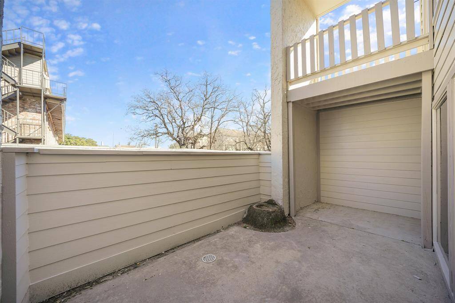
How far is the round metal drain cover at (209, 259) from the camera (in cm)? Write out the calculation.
Edges: (201, 258), (216, 258)
Actual size ~ 18.7 cm
Size in the image = 216 - 201 = 15 px
Focal length ~ 170 px
Distance from the camera = focal length * actual size / size in the image = 170 * 18.7 / 15 = 211.9 cm
